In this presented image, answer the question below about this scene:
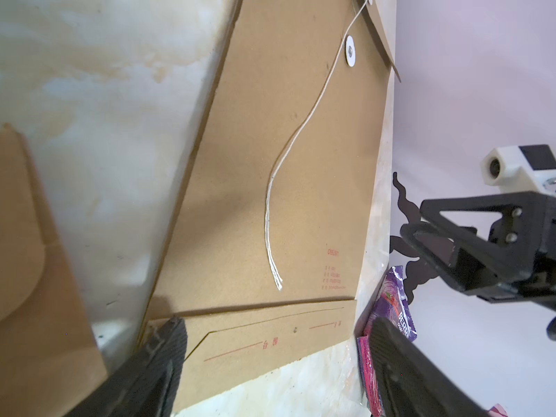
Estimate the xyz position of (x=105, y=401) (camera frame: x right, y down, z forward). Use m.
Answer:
(-0.045, 0.048, 0.063)

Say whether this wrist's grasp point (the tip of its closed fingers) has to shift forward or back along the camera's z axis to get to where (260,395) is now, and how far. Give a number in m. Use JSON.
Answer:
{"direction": "forward", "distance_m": 0.058}

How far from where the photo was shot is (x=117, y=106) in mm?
74

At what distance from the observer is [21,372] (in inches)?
2.47

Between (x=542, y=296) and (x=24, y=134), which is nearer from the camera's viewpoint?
(x=24, y=134)

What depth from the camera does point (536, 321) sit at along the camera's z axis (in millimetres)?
375

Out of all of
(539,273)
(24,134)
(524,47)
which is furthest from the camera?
(524,47)

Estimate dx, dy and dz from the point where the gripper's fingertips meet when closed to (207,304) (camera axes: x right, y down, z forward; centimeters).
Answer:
(-3.1, -0.6, 1.2)

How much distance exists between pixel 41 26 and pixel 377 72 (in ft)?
0.958

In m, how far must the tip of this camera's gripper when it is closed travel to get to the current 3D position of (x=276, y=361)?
0.078

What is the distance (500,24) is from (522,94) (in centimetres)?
9.9

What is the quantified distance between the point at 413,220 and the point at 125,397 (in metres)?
0.493

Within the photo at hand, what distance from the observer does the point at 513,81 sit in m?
0.331

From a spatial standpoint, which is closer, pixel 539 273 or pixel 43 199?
pixel 43 199

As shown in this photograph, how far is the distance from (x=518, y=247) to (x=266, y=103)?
19.9 cm

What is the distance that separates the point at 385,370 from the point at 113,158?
11.6 cm

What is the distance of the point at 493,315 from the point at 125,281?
0.552 metres

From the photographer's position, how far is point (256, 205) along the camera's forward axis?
0.130 metres

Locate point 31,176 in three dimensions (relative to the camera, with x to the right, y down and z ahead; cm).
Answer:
(-6.4, -0.8, 5.9)

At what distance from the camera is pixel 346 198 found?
0.230 meters

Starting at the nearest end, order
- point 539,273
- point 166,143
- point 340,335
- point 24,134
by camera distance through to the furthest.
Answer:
point 24,134
point 166,143
point 539,273
point 340,335

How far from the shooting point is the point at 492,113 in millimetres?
352

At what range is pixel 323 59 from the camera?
0.170 metres

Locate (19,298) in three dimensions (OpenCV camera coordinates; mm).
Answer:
(-67, 22, 61)

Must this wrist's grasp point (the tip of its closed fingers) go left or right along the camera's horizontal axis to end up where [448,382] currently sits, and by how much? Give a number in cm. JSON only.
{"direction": "right", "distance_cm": 4.7}

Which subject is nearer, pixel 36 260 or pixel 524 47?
pixel 36 260

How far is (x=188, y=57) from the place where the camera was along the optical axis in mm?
90
